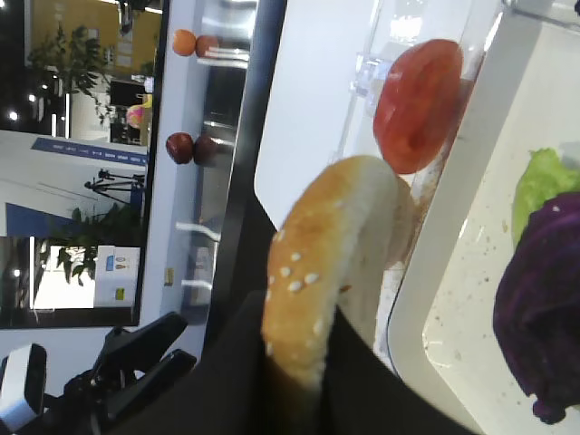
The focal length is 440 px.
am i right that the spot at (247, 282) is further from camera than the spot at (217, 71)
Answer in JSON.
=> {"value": false}
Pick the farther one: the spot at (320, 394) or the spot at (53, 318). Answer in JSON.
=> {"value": "spot at (53, 318)"}
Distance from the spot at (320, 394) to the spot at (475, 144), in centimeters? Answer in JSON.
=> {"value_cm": 22.7}
